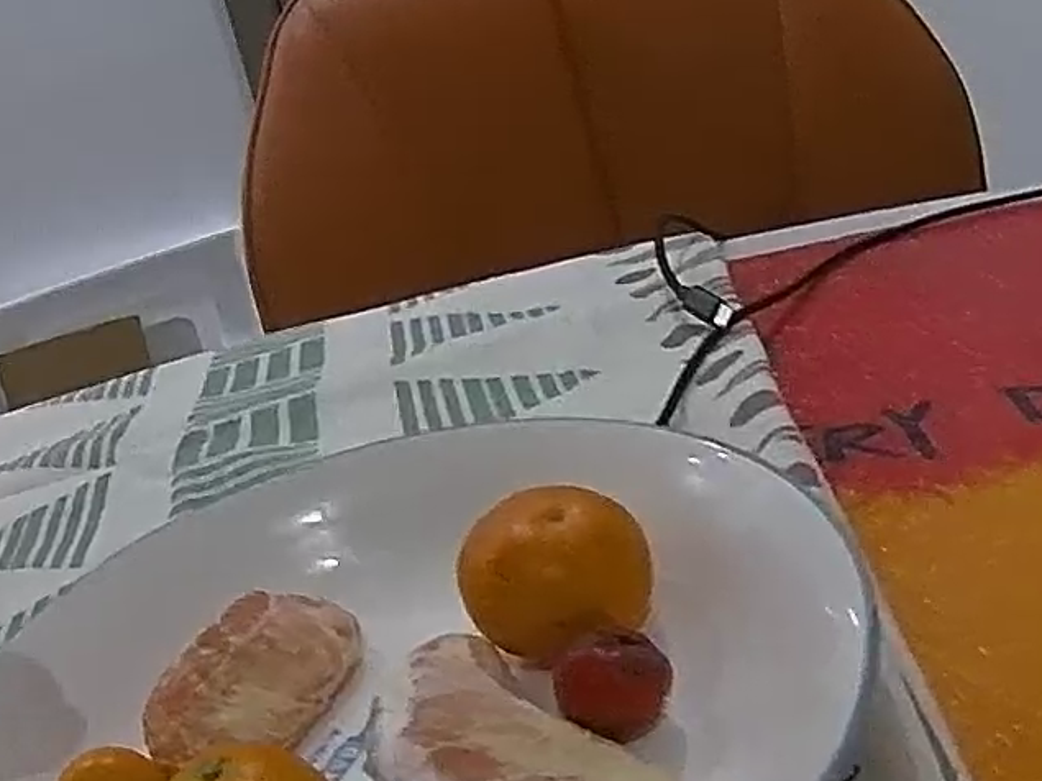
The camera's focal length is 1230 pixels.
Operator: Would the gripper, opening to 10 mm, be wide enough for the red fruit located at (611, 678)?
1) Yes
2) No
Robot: 2
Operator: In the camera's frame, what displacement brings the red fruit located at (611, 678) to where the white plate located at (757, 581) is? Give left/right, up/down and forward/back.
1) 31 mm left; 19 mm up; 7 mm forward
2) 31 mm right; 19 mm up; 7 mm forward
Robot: 2
